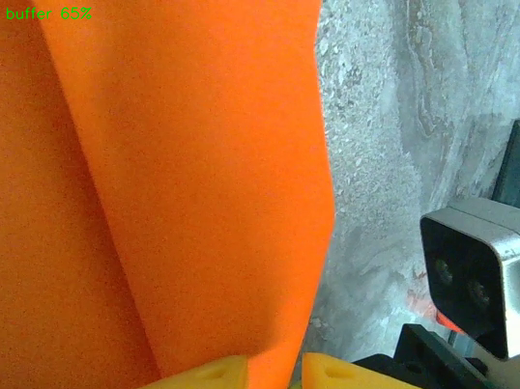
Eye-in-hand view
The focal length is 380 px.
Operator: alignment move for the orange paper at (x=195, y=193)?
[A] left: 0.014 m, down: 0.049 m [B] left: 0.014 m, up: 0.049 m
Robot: B
